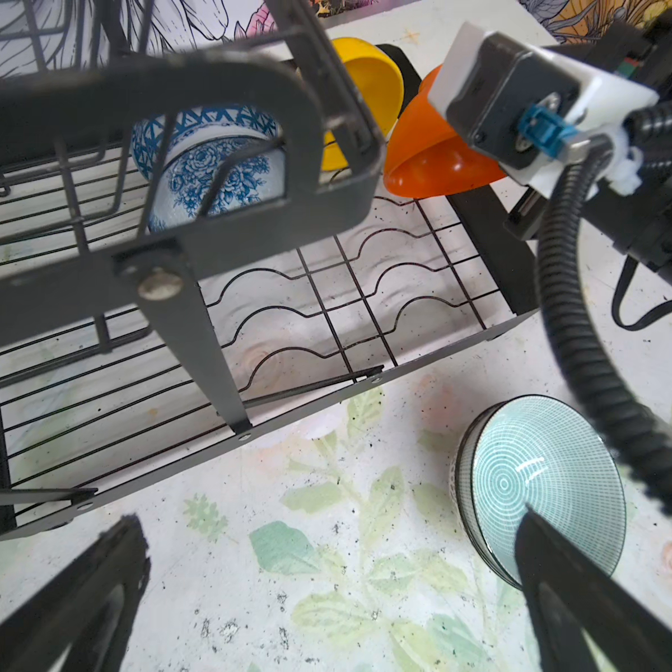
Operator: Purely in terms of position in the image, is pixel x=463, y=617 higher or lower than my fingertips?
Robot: Lower
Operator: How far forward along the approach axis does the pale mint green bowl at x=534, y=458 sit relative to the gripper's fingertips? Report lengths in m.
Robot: 0.149 m
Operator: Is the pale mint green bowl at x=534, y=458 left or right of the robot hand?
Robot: Right
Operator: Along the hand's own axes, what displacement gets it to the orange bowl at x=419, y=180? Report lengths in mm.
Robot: Right 67 mm, then up 52 mm, then forward 228 mm
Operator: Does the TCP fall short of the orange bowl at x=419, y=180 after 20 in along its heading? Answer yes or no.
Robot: No
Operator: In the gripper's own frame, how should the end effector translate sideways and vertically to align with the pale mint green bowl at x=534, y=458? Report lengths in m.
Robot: Right 0.156 m, then down 0.125 m
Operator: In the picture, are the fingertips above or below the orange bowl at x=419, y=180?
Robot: Below
